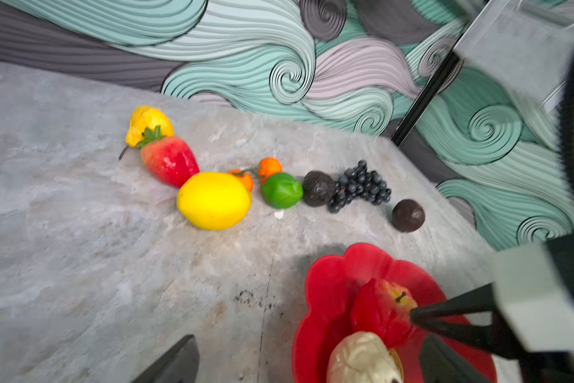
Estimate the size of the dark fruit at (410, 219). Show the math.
Actual span ≈ 5.8 cm
Edge pixels: (396, 205), (418, 227)
Span in pixels = sqrt((418 - 396)^2 + (227 - 205)^2) = 31 px
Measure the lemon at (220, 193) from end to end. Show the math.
Actual span ≈ 7.2 cm
Edge pixels: (191, 222), (236, 178)
Span in pixels = sqrt((236 - 191)^2 + (222 - 178)^2) = 63 px
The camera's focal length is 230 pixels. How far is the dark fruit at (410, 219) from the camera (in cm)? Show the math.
Distance = focal length * actual span / span in pixels = 230 * 5.8 / 31 = 43.0 cm
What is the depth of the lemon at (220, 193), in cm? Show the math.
Distance = focal length * actual span / span in pixels = 230 * 7.2 / 63 = 26.3 cm
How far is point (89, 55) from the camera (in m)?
0.396
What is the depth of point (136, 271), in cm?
23.3
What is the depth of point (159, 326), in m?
0.211
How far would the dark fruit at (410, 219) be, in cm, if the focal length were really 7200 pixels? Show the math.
Distance = focal length * actual span / span in pixels = 7200 * 5.8 / 31 = 1347.1 cm
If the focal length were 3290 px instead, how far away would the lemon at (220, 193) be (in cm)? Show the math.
Distance = focal length * actual span / span in pixels = 3290 * 7.2 / 63 = 376.0 cm
